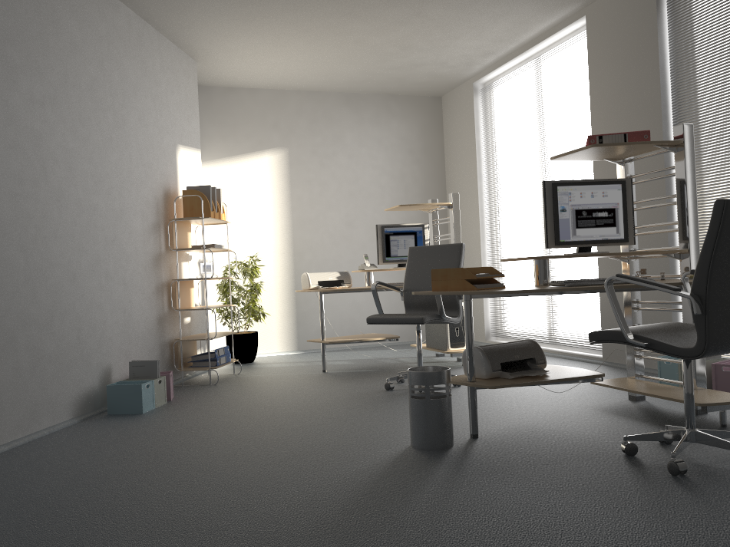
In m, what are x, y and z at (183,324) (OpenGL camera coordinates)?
(-1.60, -0.45, -6.02)

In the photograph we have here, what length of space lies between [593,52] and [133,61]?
371 centimetres

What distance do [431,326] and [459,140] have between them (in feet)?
8.79

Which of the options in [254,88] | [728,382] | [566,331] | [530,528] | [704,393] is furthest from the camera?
[254,88]

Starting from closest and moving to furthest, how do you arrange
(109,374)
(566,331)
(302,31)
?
(109,374)
(302,31)
(566,331)

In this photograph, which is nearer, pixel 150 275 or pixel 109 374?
pixel 109 374

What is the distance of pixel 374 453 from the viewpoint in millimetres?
3167

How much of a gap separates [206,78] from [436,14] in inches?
106

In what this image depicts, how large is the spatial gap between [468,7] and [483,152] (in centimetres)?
220

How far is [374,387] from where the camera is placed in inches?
199

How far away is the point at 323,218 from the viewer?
25.7 ft

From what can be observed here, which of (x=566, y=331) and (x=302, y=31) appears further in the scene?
(x=566, y=331)

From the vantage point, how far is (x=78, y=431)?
13.1ft

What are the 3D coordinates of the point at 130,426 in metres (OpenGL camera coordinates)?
(-1.40, -0.91, -4.07)

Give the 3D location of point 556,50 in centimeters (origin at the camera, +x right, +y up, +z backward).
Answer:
(176, 205, -625)

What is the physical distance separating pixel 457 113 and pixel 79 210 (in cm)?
482

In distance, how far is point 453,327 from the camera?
5.99 metres

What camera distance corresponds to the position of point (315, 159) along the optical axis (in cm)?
781

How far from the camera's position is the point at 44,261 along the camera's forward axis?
159 inches

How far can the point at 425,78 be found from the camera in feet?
24.7

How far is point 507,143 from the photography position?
23.4 feet

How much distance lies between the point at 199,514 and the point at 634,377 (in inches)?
109
